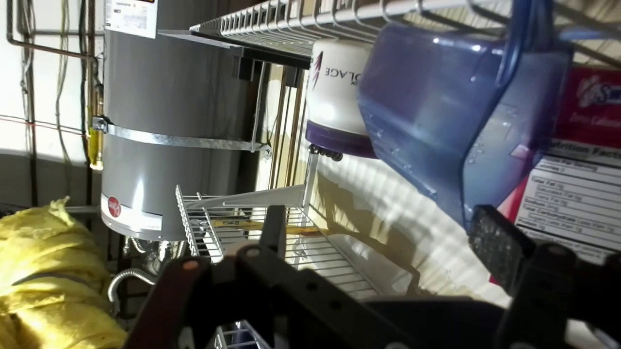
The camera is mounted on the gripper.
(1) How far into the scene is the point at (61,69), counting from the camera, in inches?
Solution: Its depth is about 72.6in.
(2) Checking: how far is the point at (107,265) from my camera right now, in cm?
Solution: It's about 158.2cm away.
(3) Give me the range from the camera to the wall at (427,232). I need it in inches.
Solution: It's roughly 23.0in from the lens.
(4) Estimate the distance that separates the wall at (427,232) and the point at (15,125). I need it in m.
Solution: It's about 2.175m.
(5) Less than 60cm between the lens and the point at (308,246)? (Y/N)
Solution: N
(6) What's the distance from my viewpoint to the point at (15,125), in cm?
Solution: I'd estimate 184.9cm.
